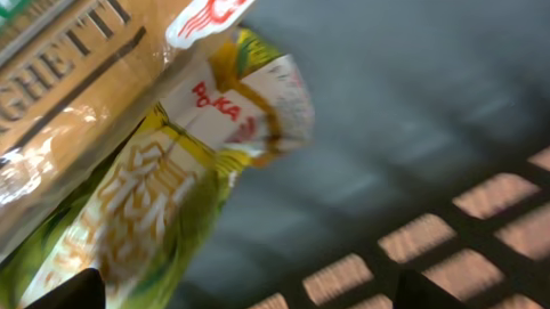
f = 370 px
Explaining to a person looking back at the camera: is the spaghetti pack at <3, 89> on their right or left relative to the green-and-yellow pouch at <163, 196>?
a. left b. right
-> b.
If you sort the green-and-yellow pouch at <163, 196> and the spaghetti pack at <3, 89> by x ascending, which is at index 0, the green-and-yellow pouch at <163, 196> or the spaghetti pack at <3, 89>?
a. the green-and-yellow pouch b. the spaghetti pack
-> b.
